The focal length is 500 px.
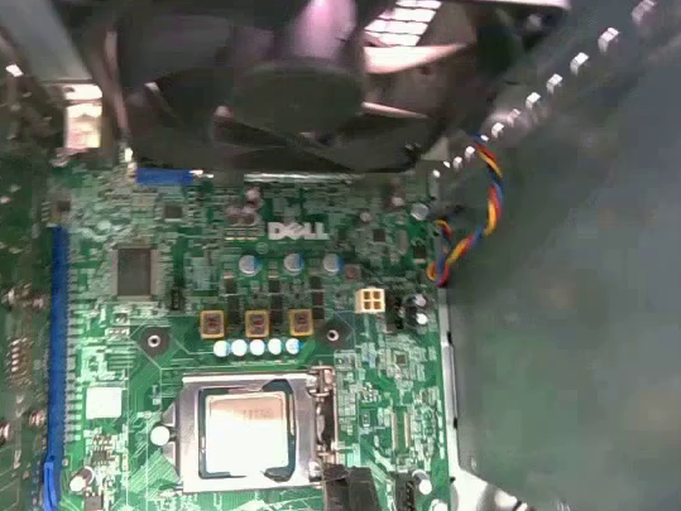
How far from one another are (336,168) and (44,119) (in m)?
0.114

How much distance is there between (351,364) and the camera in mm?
218

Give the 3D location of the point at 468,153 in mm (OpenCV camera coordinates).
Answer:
(55, -44, 220)

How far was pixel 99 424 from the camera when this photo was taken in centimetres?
19.2

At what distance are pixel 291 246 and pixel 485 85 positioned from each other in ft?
0.389

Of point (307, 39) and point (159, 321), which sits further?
point (159, 321)

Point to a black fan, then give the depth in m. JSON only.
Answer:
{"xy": [291, 80], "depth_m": 0.116}

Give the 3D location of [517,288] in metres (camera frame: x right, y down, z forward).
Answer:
(0.064, 0.012, 0.185)

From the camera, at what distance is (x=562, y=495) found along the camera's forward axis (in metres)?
0.158

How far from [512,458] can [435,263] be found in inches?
3.49

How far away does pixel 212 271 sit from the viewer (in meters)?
0.212

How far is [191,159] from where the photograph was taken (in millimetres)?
161

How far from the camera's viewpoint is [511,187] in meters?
0.188

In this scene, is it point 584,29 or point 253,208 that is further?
point 253,208

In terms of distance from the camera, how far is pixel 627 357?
0.133 m

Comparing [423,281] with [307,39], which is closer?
[307,39]

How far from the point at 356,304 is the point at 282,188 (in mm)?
61

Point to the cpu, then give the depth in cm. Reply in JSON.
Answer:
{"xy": [243, 430], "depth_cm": 19.7}

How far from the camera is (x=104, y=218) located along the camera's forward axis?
20.6cm
